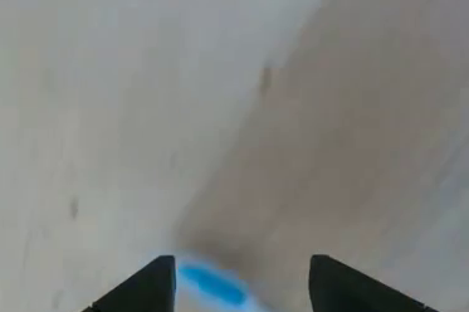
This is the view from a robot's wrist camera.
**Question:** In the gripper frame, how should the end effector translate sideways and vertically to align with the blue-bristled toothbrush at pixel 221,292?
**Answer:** Left by 0.3 cm and down by 2.7 cm.

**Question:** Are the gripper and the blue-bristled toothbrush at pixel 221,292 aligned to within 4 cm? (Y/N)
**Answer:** Y.

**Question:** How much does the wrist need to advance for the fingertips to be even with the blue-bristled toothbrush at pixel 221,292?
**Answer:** 3.0 cm.

